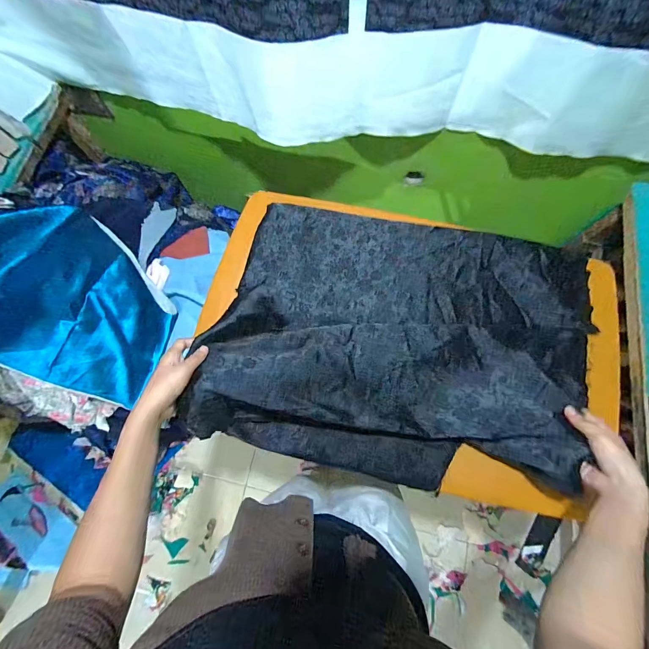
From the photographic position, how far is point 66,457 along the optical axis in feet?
3.832

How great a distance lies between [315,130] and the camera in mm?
797

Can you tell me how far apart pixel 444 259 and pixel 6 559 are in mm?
1678

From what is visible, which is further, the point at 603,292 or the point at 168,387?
the point at 603,292

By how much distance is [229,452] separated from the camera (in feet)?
3.956

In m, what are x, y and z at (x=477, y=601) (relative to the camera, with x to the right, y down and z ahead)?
(0.484, 0.874, 1.028)

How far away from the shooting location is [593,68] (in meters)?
0.617

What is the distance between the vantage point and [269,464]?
1199 mm

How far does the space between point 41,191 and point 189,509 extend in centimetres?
107.7

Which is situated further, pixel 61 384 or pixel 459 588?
pixel 459 588

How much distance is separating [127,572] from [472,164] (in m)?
1.137

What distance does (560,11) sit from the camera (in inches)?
21.32

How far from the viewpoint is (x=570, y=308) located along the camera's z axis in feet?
1.930

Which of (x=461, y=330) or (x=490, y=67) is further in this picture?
(x=490, y=67)

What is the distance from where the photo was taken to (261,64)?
0.696m

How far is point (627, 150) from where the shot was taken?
0.744 metres

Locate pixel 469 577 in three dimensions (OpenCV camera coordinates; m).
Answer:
(0.472, 0.825, 1.062)

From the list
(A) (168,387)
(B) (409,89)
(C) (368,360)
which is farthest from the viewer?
(B) (409,89)

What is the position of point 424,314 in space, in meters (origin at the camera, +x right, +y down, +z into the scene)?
(0.184, -0.018, 0.597)

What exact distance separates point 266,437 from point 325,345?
7.19 inches

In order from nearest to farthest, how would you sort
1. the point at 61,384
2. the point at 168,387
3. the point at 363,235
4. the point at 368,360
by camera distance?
the point at 168,387
the point at 368,360
the point at 363,235
the point at 61,384

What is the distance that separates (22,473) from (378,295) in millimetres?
1445

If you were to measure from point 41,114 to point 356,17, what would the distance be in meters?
0.812
